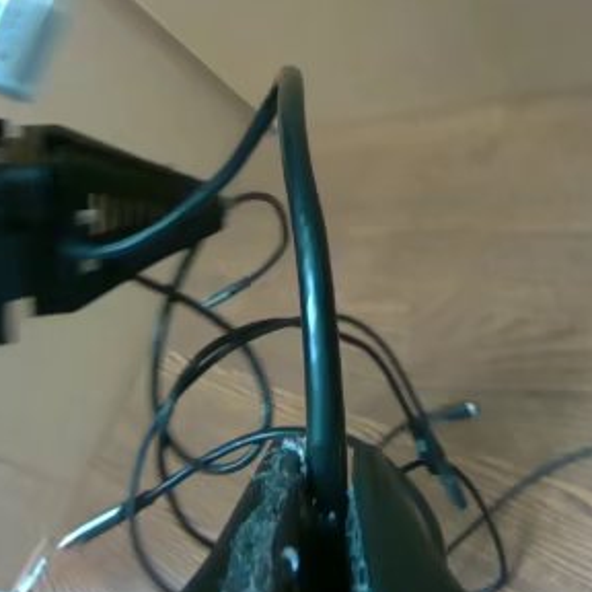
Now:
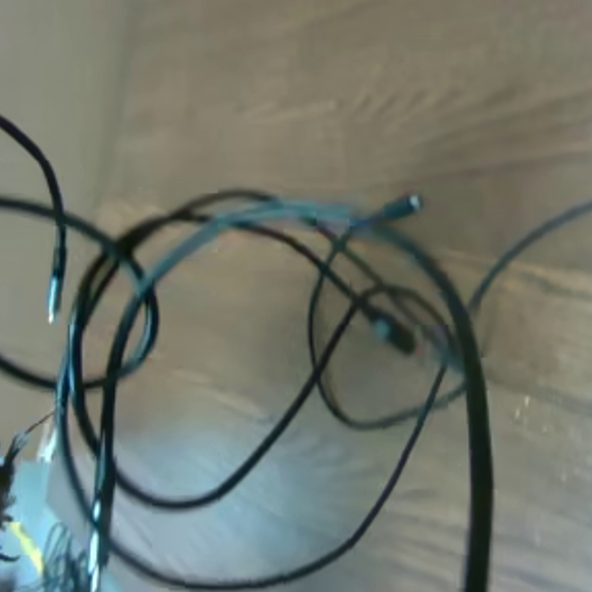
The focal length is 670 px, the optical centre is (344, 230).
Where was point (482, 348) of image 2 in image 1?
[513, 556]
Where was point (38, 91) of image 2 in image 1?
hidden
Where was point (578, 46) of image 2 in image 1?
out of view
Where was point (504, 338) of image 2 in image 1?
[541, 550]
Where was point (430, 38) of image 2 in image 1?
[504, 271]
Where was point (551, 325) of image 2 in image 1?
[588, 546]
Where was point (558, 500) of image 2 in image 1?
out of view
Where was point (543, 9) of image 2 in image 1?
out of view
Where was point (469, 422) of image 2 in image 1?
out of view
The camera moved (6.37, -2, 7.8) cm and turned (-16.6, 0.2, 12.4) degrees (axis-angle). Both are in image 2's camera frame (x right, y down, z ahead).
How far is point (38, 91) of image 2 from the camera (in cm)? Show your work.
In image 1: hidden, so can't triangulate
Estimated depth ≈ 87.6 cm
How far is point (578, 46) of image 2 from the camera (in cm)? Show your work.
In image 1: out of view, so can't triangulate
Estimated depth ≈ 42.8 cm
